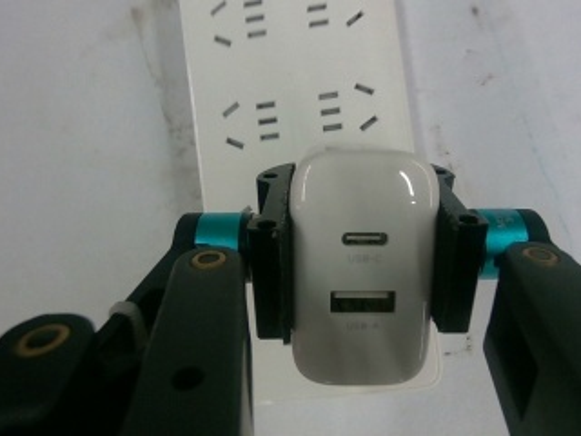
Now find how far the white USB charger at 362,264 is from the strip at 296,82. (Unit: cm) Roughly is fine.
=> roughly 9 cm
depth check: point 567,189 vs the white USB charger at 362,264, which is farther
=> point 567,189
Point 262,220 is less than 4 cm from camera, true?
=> no
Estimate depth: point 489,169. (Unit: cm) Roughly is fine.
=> roughly 17 cm
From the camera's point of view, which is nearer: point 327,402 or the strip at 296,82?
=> the strip at 296,82
